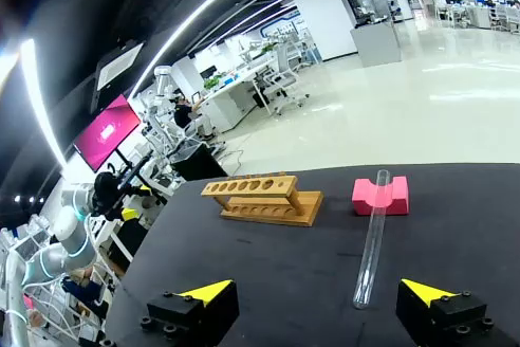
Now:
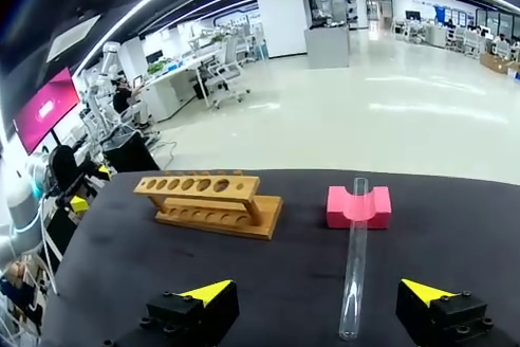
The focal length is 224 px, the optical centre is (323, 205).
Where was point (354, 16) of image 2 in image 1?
[397, 8]
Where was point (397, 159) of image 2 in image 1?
[457, 150]
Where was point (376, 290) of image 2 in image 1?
[390, 272]
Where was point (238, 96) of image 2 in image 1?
[298, 102]
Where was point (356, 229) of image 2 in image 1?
[376, 215]
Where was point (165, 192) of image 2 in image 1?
[225, 192]
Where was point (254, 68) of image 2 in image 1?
[309, 72]
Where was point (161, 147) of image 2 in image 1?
[228, 156]
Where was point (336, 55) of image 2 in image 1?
[385, 50]
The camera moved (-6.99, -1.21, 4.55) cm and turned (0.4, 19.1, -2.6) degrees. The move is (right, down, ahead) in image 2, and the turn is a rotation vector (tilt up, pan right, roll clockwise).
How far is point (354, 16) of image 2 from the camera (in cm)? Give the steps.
In image 1: (397, 8)
Lens distortion: too large to triangulate
Depth by eye ≈ 461.6 cm
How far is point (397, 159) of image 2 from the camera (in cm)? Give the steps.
In image 1: (457, 150)
Lens distortion: too large to triangulate
Depth by eye ≈ 160.0 cm
